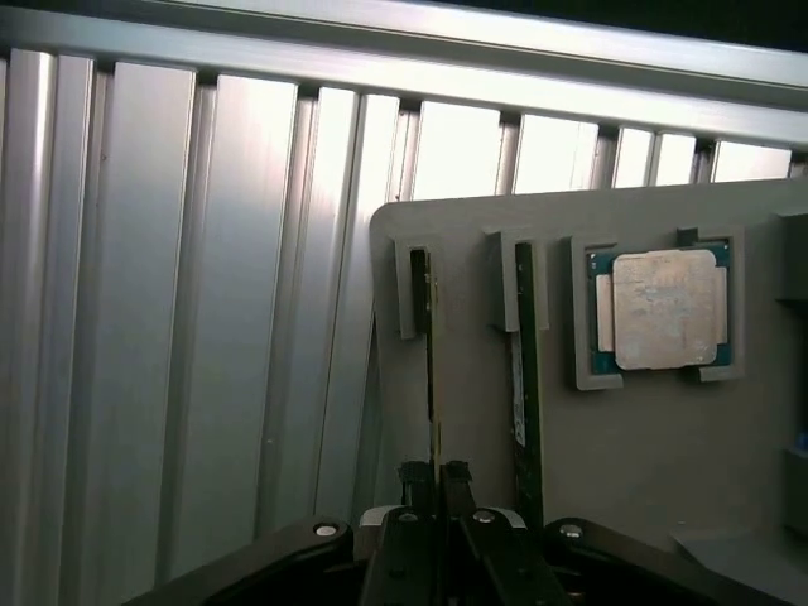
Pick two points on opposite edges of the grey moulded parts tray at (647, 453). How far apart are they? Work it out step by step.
True size ≈ 16.7 cm
Edge pixels: (380, 370), (797, 361)
Apparent size = √((797 - 380)² + (370 - 361)²) = 417 px
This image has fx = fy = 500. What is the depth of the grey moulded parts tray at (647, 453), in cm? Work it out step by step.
Distance from the camera = focal length × true size / apparent size = 500 × 16.7 / 417 = 20.0 cm
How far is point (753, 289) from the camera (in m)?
0.194
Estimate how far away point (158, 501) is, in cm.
20.4
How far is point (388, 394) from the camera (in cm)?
19.7
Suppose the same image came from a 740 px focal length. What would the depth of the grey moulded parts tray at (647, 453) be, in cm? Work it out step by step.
Distance from the camera = focal length × true size / apparent size = 740 × 16.7 / 417 = 29.6 cm
